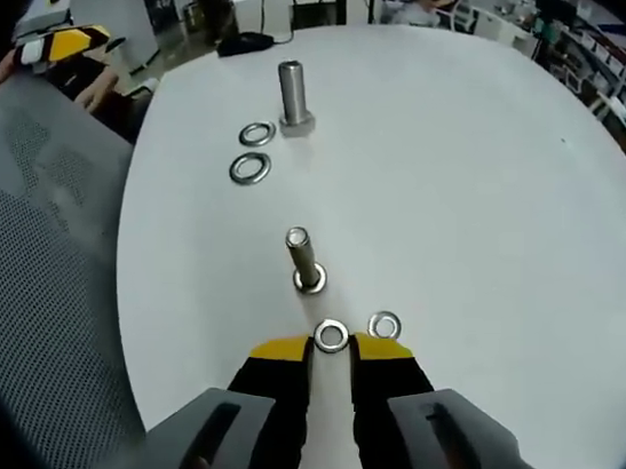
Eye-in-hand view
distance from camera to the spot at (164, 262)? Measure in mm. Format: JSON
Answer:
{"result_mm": 156}
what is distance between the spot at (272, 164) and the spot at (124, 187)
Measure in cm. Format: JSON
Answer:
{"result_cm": 19.1}
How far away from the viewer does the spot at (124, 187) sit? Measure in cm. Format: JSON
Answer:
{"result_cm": 21.6}
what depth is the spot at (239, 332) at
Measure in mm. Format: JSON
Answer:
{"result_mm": 132}
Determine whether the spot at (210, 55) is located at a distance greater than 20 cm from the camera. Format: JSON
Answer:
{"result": true}
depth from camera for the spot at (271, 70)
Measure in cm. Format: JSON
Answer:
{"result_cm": 28.4}
